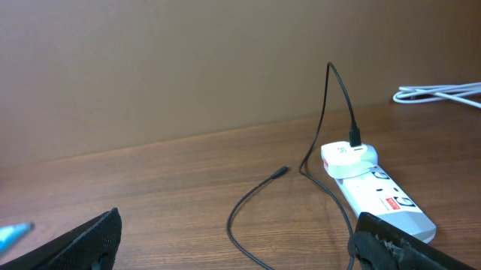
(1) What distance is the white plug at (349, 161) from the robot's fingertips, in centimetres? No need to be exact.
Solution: 28 cm
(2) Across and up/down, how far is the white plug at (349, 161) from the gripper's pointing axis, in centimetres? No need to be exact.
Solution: 15 cm to the right / 10 cm down
